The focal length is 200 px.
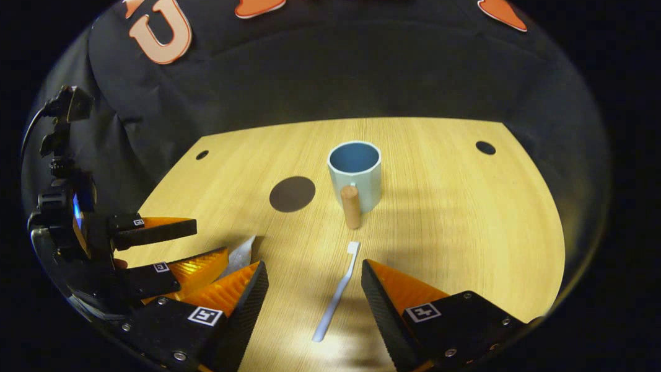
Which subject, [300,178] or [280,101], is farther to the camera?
[280,101]

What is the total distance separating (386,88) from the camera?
455 millimetres

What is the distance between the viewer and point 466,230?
26.8 cm

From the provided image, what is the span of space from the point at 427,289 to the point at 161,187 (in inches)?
31.08

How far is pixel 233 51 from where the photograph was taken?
36.7cm

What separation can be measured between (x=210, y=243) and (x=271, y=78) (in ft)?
1.632

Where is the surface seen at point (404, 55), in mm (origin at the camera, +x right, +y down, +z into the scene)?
(186, -344, 352)

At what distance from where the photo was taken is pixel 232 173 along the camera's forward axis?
0.490 metres

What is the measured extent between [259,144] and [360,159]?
37.4cm

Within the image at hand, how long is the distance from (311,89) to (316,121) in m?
0.131

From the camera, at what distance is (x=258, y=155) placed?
524mm

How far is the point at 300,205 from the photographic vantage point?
37.4 centimetres

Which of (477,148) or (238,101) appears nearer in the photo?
(477,148)

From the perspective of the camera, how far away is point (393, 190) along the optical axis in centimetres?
36.1

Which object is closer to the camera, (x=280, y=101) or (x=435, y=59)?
(x=435, y=59)

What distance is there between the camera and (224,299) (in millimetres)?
86

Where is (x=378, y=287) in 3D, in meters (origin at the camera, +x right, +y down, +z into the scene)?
(0.032, 0.073, 0.109)

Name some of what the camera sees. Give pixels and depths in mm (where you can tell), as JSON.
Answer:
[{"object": "cup", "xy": [354, 172]}, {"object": "toothbrush", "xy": [337, 291], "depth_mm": 252}]
